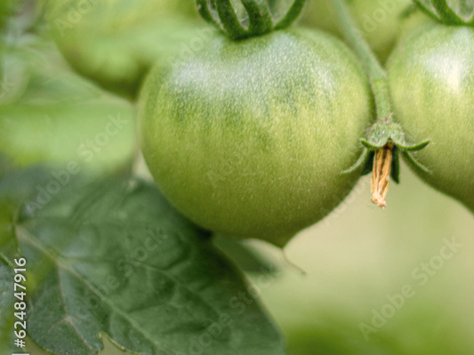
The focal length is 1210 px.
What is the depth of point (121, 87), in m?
0.28
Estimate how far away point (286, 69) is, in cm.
24.8
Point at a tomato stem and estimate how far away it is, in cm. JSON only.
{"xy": [357, 37], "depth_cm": 27.3}
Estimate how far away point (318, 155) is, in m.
0.24
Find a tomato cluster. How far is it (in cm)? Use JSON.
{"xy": [301, 84], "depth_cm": 24.6}
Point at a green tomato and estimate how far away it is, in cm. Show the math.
Pixel: (257, 131)
Edges: (147, 159), (371, 102)
Apparent span = √((371 - 147)² + (159 - 102)²) = 231 px
Physical span ≈ 4.7 cm
Depth = focal length · physical span / apparent span = 1210 · 4.7 / 231 = 24.6 cm
